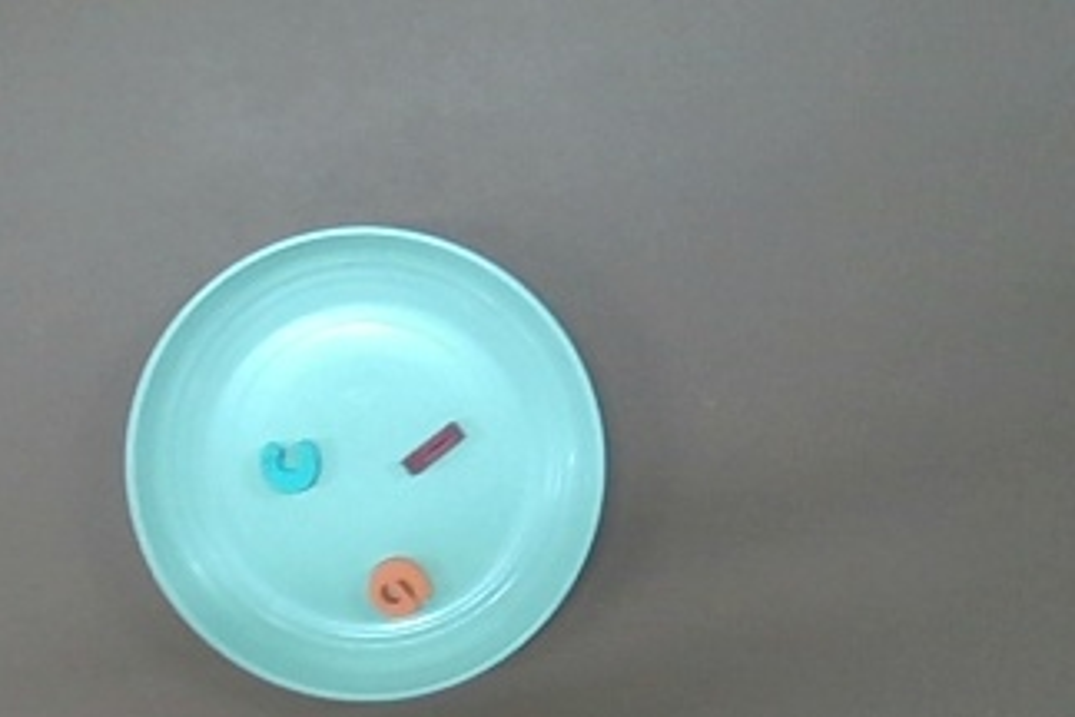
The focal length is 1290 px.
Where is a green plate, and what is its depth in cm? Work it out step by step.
Pixel: (356, 343)
Opposite edges: (127, 464), (605, 464)
Apparent span = 605 - 127 = 478 px
Physical span ≈ 19.7 cm
Depth = focal length · physical span / apparent span = 1290 · 19.7 / 478 = 53.2 cm
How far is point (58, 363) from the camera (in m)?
0.556
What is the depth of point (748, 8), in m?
0.512
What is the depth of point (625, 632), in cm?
56.2
